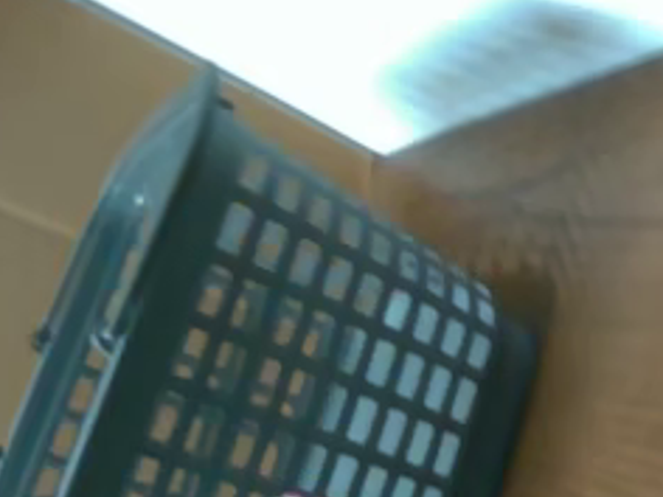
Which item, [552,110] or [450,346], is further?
[552,110]

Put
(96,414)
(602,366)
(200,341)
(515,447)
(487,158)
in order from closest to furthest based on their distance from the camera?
(96,414) < (200,341) < (602,366) < (515,447) < (487,158)

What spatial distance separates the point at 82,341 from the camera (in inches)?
28.23

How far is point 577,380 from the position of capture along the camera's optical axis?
1.854 feet

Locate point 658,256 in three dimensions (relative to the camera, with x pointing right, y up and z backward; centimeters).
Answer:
(20.1, -0.5, -54.7)

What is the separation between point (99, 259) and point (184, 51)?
0.342m

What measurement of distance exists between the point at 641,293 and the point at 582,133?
18.0cm

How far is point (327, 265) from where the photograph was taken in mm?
533

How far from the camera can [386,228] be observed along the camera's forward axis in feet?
1.844

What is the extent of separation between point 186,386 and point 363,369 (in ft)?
0.368

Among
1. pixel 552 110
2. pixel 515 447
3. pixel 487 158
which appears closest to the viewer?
pixel 515 447

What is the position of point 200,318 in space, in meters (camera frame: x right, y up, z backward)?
(-0.067, -0.038, -0.483)

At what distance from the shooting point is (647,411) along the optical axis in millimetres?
496

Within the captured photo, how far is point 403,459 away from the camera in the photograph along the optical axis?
0.546m

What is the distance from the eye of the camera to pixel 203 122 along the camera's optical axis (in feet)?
1.632

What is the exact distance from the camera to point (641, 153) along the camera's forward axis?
60.9cm

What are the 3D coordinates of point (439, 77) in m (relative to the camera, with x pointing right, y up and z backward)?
(0.098, 0.150, -0.823)

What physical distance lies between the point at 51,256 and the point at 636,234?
572 mm

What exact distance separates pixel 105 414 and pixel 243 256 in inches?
4.41

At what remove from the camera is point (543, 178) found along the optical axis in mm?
707

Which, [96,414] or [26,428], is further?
[26,428]

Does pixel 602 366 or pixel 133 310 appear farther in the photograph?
pixel 602 366

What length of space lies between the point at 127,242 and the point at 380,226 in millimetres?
241
